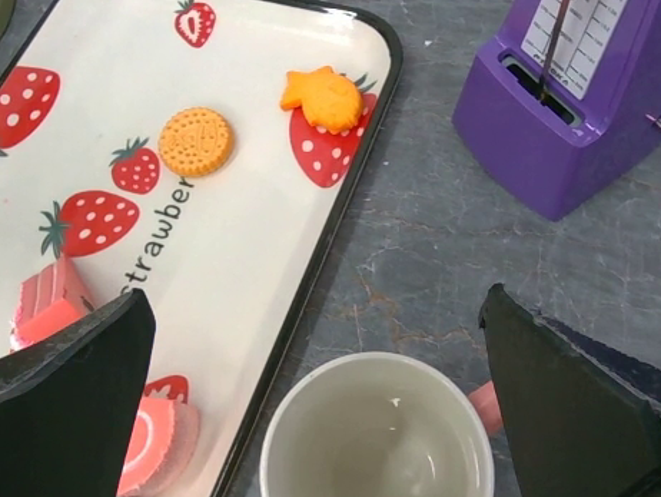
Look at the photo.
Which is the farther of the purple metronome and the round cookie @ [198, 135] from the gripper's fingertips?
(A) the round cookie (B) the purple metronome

(A)

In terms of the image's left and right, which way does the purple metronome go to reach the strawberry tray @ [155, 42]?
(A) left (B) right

(A)

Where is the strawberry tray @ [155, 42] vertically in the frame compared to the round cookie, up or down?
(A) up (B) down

(A)

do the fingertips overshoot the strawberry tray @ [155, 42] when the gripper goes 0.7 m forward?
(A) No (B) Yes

(B)

